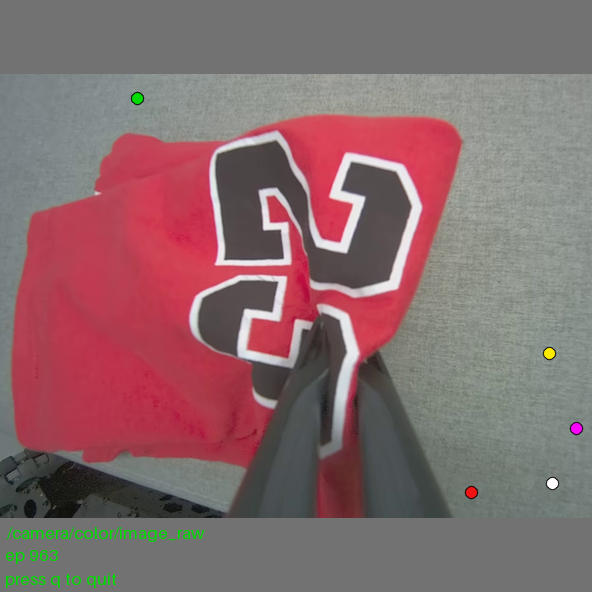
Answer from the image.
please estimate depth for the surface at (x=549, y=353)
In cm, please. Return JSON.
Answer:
{"estimate_cm": 12.3}
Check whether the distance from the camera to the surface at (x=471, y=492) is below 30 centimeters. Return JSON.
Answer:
{"estimate": true}
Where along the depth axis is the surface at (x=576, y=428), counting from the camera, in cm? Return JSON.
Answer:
{"estimate_cm": 11.6}
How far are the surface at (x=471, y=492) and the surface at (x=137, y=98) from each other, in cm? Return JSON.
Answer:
{"estimate_cm": 30.5}
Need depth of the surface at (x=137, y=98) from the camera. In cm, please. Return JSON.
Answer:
{"estimate_cm": 21.5}
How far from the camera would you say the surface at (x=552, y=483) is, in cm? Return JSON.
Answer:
{"estimate_cm": 11.7}
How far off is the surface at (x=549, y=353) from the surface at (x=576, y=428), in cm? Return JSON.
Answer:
{"estimate_cm": 3.4}
